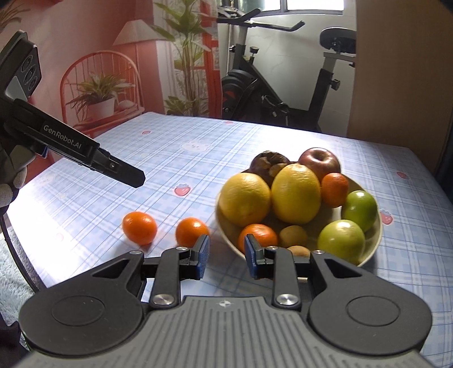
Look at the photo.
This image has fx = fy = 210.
If this photo were printed on clear film and viewed from the back, would the yellow citrus fruit @ (244, 198) be on the left or right of the glossy red apple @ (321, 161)?

right

With x growing to the right, is centre_x minus the glossy red apple's x less than zero?

yes

